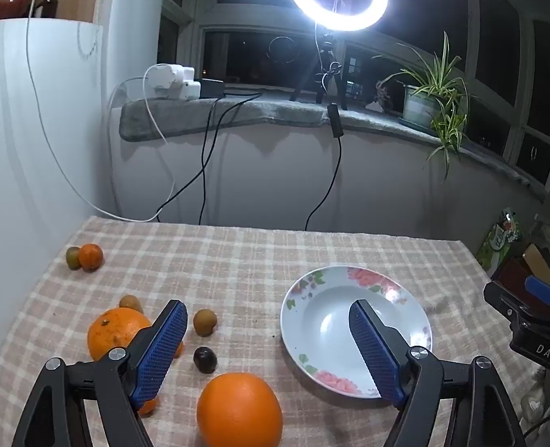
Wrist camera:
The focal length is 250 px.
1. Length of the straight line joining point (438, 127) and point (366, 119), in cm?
15.4 centimetres
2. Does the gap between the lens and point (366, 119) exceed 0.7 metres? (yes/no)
No
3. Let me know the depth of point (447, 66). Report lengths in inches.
16.9 inches
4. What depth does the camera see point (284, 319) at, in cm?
23.2 centimetres
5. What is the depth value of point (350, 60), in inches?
38.9 inches
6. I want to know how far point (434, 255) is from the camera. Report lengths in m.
0.409 metres
